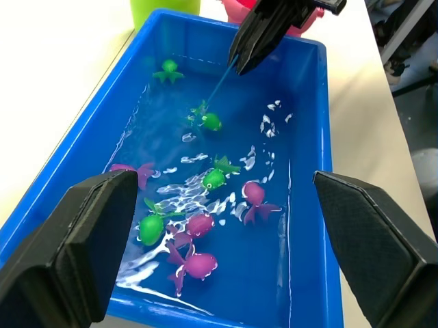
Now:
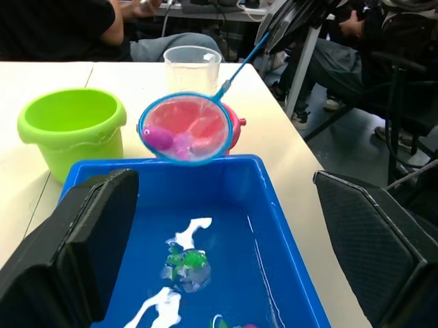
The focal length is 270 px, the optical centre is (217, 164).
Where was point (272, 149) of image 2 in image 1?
[345, 65]
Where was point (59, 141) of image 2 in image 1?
out of view
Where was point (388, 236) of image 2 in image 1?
on the gripper
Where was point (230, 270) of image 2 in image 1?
[265, 141]
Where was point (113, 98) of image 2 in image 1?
out of view
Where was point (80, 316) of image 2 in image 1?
on the gripper
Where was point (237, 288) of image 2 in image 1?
[266, 155]
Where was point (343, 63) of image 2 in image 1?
out of view
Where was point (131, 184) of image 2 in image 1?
on the gripper
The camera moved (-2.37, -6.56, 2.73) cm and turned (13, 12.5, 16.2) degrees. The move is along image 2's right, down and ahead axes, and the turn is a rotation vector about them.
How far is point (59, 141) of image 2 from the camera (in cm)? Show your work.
In image 1: out of view, so can't triangulate
Estimated depth ≈ 27.3 cm
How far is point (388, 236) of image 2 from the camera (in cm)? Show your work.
In image 1: it moves with the camera, so can't triangulate
Estimated depth ≈ 6.3 cm
